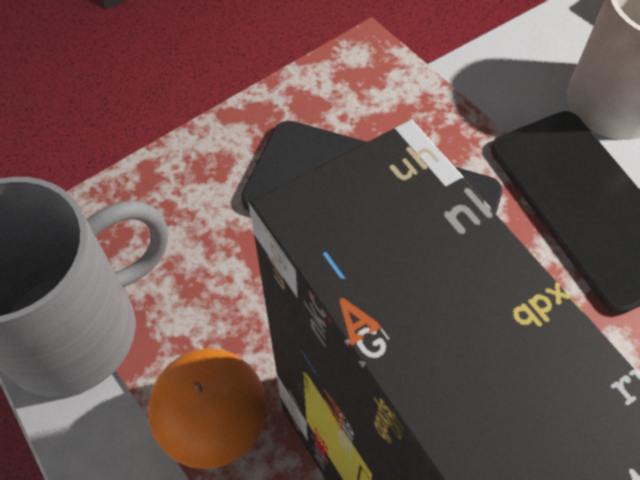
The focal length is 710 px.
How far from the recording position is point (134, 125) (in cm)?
129.7

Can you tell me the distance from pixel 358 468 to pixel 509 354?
105 mm

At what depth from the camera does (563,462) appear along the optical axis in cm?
17.8

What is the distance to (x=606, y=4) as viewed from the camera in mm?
446

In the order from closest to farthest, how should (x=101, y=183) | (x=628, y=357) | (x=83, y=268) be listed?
(x=83, y=268), (x=628, y=357), (x=101, y=183)

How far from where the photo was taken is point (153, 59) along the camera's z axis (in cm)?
137.9

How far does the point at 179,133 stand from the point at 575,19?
1.051 feet

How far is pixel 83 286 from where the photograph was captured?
0.34 metres

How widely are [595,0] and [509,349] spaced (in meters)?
0.47

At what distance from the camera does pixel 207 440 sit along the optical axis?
344 millimetres

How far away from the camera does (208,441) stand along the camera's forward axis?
0.34 meters

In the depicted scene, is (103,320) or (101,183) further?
(101,183)

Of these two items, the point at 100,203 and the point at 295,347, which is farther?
the point at 100,203

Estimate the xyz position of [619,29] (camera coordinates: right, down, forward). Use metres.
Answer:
(0.183, -0.129, 0.436)

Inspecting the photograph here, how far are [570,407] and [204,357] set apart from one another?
21.6cm

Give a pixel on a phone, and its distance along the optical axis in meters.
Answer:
(579, 202), 0.460 meters

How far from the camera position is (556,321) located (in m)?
0.20

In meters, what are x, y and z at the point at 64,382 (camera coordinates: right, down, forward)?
(-0.139, 0.077, 0.388)
